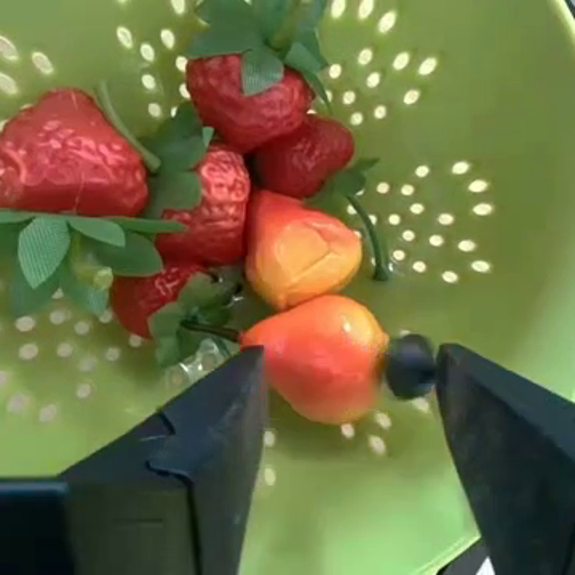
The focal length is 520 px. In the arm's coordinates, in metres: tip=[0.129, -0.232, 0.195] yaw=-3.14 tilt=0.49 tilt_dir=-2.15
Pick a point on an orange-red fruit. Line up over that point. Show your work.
Orange-red fruit: pixel (317, 355)
Spot straight below the gripper: (343, 367)
Gap right in the picture ≈ -0.005 m
Gap up in the picture ≈ 0.003 m
Picture right, in the arm's axes = (cos(yaw), sin(yaw)) = (cos(-3.14), sin(-3.14)) = (-1.000, -0.002)
Picture up, in the arm's axes = (-sin(yaw), cos(yaw)) = (0.002, -1.000)
Move = gap right * picture right + gap up * picture up = -0.005 * (-1.000, -0.002) + 0.003 * (0.002, -1.000) = (0.005, -0.003) m
New position = tip + move = (0.129, -0.232) + (0.005, -0.003) = (0.134, -0.235) m
Length of the move = sqrt(0.005^2 + (-0.003)^2) = 0.006 m
Lined up before moving (within 0.02 m)? 0.006 < 0.02, so yes
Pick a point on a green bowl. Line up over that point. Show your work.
Green bowl: pixel (526, 240)
Spot straight below the gripper: (343, 367)
Gap right in the picture ≈ 0.048 m
Gap up in the picture ≈ 0.031 m
Picture right, in the arm's axes = (cos(yaw), sin(yaw)) = (cos(-3.14), sin(-3.14)) = (-1.000, -0.002)
Picture up, in the arm's axes = (-sin(yaw), cos(yaw)) = (0.002, -1.000)
Move = gap right * picture right + gap up * picture up = 0.048 * (-1.000, -0.002) + 0.031 * (0.002, -1.000) = (-0.048, -0.031) m
New position = tip + move = (0.129, -0.232) + (-0.048, -0.031) = (0.081, -0.263) m
Length of the move = sqrt((-0.048)^2 + (-0.031)^2) = 0.057 m
Lined up before moving (within 0.02 m)? 0.057 >= 0.02, so no
